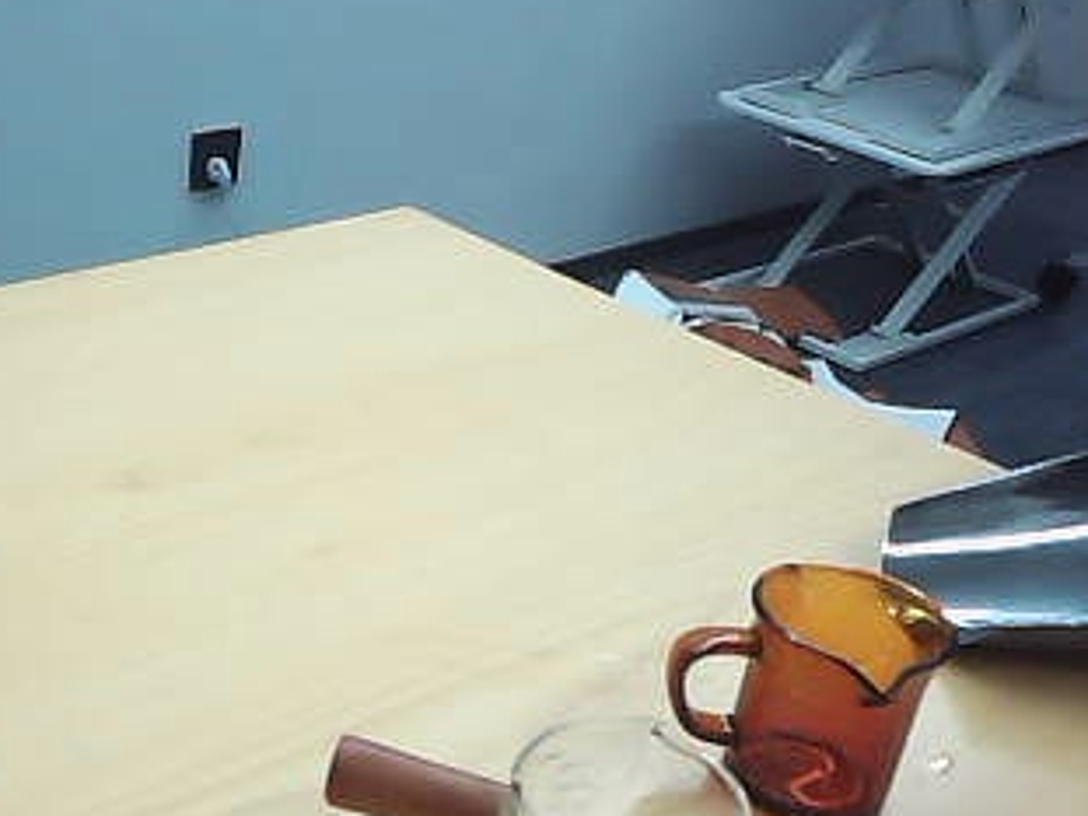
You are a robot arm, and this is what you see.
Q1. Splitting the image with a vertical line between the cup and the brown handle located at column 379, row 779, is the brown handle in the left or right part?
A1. left

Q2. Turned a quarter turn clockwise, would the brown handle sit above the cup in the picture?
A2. yes

